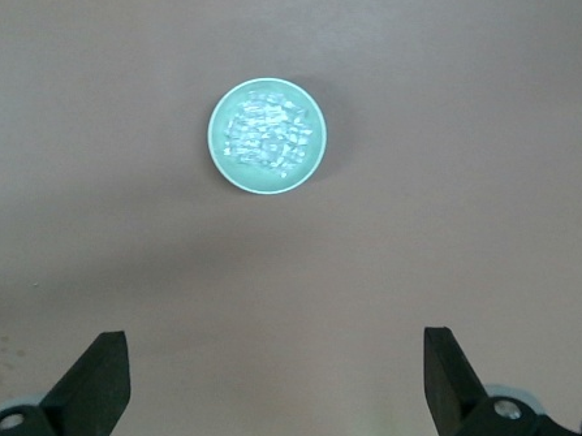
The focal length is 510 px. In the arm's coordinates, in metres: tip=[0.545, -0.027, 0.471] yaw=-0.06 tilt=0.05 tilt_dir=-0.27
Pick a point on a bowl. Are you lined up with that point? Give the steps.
Bowl: pixel (268, 130)
Spot straight below the gripper: (278, 158)
Error right in the image ≈ -0.011 m
Error up in the image ≈ 0.033 m
Image right, in the arm's axes = (cos(yaw), sin(yaw)) = (cos(-0.06), sin(-0.06)) = (0.998, -0.060)
Image up, in the arm's axes = (-sin(yaw), cos(yaw)) = (0.060, 0.998)
Move = error right × image right + error up × image up = -0.011 × (0.998, -0.060) + 0.033 × (0.060, 0.998) = (-0.009, 0.034) m
New position = tip + move = (0.545, -0.027) + (-0.009, 0.034) = (0.536, 0.007) m
Length of the move = √((-0.009)² + 0.034²) = 0.035 m
Lined up (within 0.02 m)? 0.035 ≥ 0.02, so no
